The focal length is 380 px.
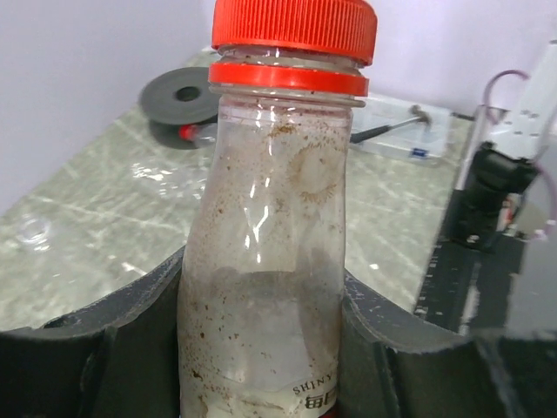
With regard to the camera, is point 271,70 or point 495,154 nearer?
point 271,70

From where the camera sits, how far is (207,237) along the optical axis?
93 millimetres

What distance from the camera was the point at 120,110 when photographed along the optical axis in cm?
84.5

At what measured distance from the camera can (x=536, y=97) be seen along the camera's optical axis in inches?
17.81

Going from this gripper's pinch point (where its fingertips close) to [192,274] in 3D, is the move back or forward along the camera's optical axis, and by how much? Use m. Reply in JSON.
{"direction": "back", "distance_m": 0.052}

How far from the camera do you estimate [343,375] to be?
8.3cm

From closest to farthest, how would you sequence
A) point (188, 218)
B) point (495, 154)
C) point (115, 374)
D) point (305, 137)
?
point (115, 374)
point (305, 137)
point (495, 154)
point (188, 218)

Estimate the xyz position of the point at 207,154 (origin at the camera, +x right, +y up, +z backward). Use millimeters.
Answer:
(-142, 109, -753)

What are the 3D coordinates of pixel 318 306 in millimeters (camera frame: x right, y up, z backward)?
(10, -24, -93)

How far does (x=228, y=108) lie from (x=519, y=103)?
0.511 metres

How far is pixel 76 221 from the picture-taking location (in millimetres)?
655

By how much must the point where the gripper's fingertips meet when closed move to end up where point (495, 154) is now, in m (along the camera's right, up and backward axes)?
(0.313, 0.095, -0.379)

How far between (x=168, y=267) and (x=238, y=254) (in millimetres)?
36

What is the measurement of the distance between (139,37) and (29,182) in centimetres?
38.9

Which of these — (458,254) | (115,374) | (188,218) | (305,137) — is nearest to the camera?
(115,374)

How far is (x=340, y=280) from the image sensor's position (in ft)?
0.334

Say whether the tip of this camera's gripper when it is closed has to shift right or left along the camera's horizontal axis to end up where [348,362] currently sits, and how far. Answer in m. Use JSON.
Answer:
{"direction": "right", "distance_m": 0.023}

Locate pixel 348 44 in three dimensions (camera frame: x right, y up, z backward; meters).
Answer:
(0.015, 0.035, -0.081)

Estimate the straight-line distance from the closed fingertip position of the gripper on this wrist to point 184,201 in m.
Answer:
0.553

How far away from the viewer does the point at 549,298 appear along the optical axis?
21.24 inches

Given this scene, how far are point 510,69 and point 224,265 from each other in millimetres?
862

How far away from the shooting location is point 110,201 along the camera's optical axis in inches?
26.84

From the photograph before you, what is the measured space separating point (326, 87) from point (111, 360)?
0.068 metres

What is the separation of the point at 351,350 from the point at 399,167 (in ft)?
2.227

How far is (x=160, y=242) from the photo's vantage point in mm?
622

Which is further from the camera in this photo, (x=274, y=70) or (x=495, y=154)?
(x=495, y=154)

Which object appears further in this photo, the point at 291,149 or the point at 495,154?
the point at 495,154
